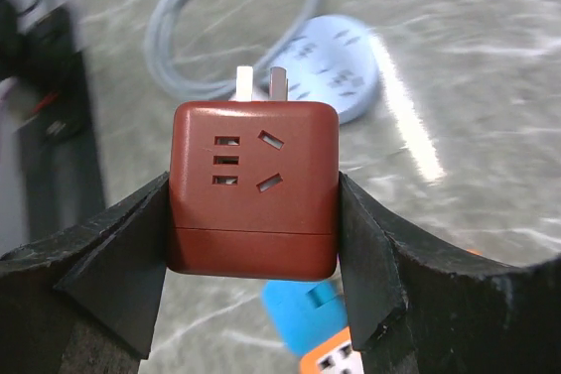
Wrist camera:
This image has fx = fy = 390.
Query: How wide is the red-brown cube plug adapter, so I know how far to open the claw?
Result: Approx. 0.055m
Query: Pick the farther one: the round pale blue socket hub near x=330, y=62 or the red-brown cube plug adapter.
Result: The round pale blue socket hub
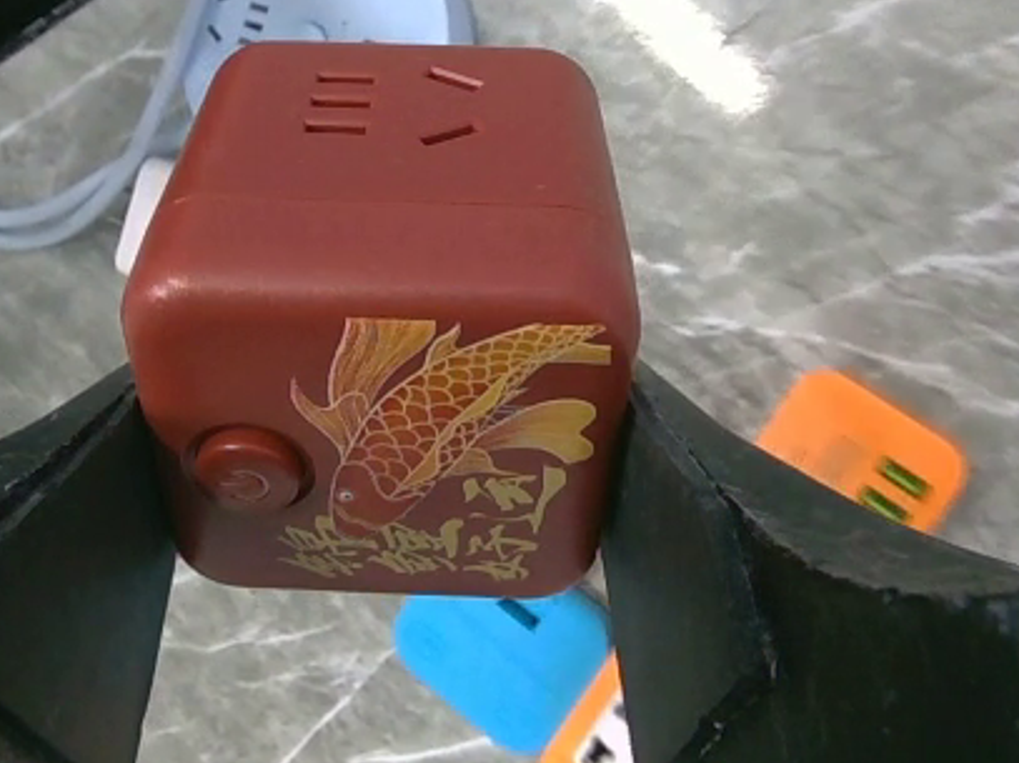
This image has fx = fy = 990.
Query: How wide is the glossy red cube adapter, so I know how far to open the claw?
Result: Approx. 0.054m
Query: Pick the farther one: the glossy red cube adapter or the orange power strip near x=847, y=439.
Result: The orange power strip
